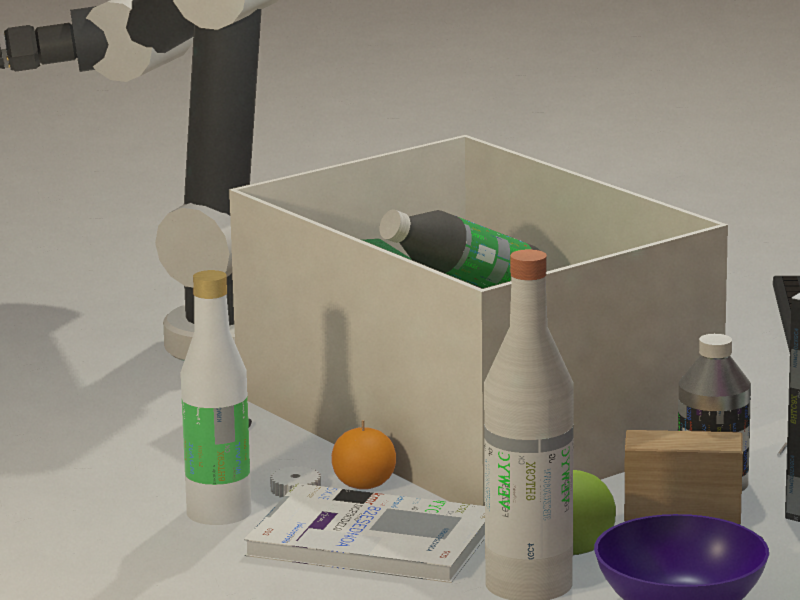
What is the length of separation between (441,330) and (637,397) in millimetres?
218

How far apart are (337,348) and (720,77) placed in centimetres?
144.4

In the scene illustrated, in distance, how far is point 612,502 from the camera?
2.563 metres

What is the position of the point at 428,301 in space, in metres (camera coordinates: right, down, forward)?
(0.026, 0.001, 2.653)

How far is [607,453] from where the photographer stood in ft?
8.974

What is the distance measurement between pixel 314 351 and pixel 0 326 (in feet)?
1.612

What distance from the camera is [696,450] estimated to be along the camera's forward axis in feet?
8.580

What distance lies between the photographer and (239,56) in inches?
116.08

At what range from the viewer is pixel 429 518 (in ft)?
8.594

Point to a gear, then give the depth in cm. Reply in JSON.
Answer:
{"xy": [292, 477], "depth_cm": 273.0}

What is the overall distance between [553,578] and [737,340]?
2.201ft

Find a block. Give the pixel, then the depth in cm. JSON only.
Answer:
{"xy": [683, 474], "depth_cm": 262.3}

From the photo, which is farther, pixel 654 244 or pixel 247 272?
pixel 247 272

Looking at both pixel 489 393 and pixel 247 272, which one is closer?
pixel 489 393

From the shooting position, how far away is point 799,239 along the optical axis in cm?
340.6

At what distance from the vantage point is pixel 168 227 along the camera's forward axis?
3.017 metres

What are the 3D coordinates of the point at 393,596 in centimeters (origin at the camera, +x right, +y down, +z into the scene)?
(-0.6, 25.6, 250.5)

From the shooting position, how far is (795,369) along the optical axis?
8.511ft

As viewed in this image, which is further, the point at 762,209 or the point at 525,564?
the point at 762,209
